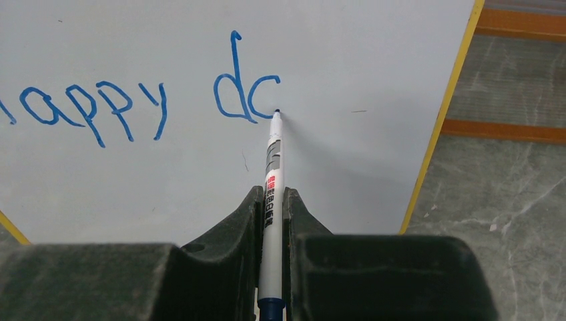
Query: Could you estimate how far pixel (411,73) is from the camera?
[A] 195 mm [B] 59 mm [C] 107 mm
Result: [A]
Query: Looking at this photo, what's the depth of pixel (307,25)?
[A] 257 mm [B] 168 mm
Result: [B]
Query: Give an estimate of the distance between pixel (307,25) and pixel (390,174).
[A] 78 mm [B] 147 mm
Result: [B]
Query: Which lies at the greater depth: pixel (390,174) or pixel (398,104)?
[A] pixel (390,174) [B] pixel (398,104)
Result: [A]
